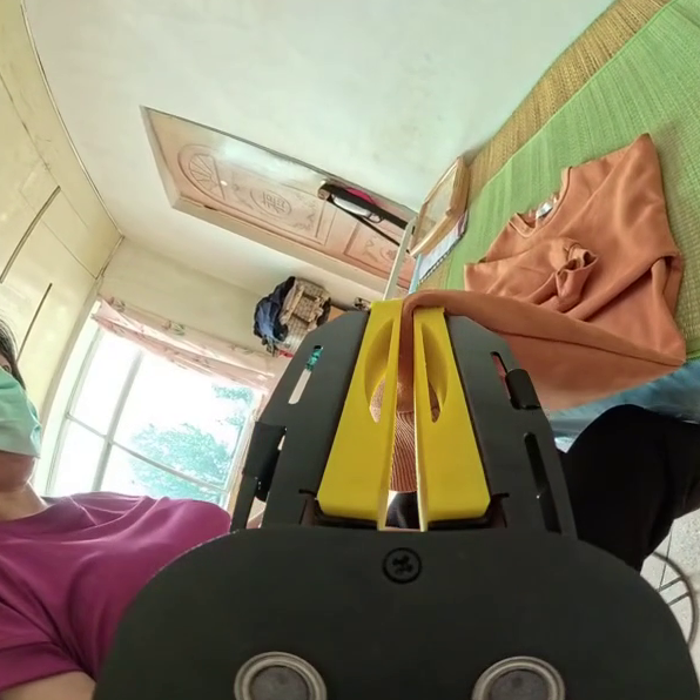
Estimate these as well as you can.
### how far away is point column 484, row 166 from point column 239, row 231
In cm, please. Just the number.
211.9

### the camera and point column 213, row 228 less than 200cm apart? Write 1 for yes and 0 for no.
0

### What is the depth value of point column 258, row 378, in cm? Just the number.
356.9

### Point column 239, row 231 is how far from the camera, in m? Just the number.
2.585

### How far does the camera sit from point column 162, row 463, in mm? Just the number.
3556

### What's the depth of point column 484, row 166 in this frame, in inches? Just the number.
42.3

